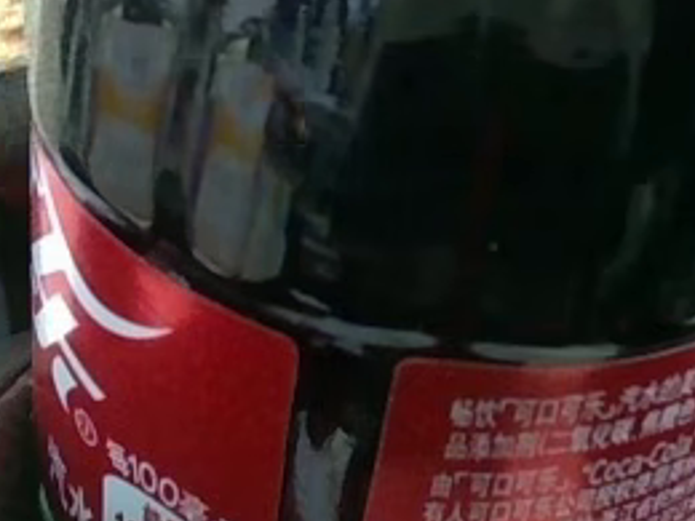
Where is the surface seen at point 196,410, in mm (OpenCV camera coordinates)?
(-8, 8, 58)

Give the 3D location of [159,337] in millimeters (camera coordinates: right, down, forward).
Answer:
(-10, 4, 58)

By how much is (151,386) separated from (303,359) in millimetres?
10

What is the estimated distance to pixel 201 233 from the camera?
0.06 metres

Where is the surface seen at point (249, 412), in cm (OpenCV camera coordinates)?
(-0.5, 0.8, 5.7)

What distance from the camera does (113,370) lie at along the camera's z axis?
0.198ft

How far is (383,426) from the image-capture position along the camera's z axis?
0.180ft

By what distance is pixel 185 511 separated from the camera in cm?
6.1

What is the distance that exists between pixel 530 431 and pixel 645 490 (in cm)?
1.0

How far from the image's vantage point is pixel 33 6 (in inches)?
2.44

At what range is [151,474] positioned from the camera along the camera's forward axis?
2.42 inches

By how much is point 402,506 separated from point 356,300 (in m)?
0.01

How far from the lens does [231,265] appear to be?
54 millimetres

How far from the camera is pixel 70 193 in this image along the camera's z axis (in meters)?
0.06

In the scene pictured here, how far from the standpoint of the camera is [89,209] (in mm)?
58
